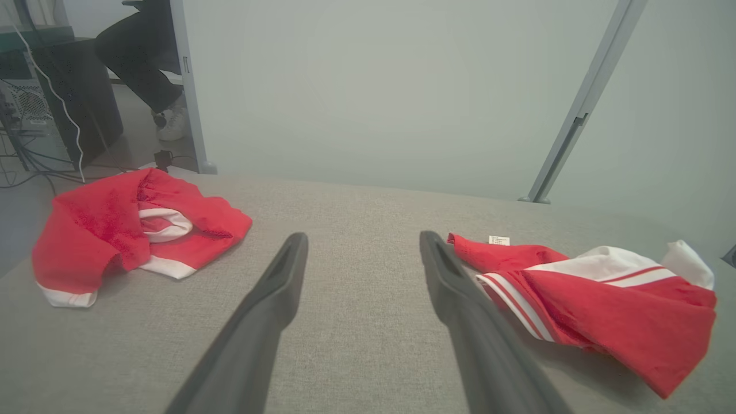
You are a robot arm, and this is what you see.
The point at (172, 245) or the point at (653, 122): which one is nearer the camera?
the point at (172, 245)
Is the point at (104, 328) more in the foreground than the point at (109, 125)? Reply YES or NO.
YES
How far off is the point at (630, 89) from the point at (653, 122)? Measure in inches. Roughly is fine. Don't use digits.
six inches
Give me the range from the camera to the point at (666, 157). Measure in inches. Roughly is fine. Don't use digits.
thirty-two inches
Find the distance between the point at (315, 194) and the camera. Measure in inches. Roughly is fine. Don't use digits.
eighteen inches
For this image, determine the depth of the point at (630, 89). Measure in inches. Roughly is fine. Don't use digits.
twenty-eight inches
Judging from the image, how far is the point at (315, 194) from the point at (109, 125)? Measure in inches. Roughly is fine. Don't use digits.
sixty-four inches
